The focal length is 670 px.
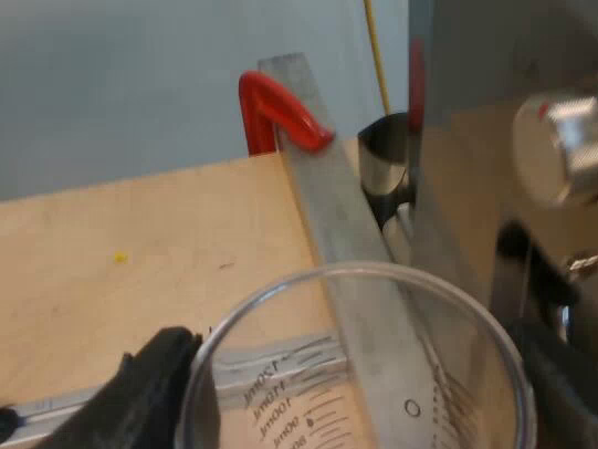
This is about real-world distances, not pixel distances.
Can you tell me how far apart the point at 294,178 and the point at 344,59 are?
620 millimetres

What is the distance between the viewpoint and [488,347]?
11.4 cm

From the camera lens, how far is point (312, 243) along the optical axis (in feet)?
1.73

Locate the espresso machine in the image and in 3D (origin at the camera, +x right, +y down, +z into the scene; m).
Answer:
(473, 55), at (0.077, -0.074, 0.295)

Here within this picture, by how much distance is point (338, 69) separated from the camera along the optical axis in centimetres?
114.5

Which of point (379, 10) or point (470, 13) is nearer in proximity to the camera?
point (470, 13)

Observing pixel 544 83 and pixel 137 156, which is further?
pixel 137 156

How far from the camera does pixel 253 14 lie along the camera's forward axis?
3.456 ft

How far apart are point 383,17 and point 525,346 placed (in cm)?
105.8

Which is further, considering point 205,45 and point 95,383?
point 205,45

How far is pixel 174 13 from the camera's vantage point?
1.03 m

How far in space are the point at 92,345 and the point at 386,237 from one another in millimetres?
236

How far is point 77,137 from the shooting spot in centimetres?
112.4

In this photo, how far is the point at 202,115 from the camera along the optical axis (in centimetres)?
114.9

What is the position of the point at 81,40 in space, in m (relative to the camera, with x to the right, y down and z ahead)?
(-0.323, -0.274, 1.020)

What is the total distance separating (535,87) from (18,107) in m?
0.98

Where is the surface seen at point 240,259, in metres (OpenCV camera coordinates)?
(-0.049, 0.029, 0.566)

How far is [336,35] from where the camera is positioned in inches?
43.45

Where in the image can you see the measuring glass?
[353,387]
